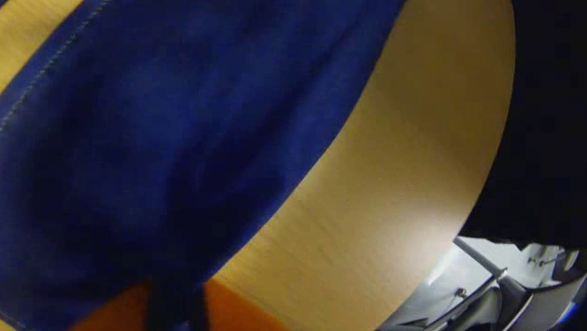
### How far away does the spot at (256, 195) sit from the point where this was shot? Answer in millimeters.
118 mm.

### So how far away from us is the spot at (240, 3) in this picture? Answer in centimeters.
10.9 cm.

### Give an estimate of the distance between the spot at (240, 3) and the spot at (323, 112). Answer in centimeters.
6.4 cm.

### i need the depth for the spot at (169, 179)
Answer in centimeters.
10.6 cm.

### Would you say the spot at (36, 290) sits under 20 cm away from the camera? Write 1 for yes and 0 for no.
1

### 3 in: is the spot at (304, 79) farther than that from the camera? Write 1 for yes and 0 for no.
1

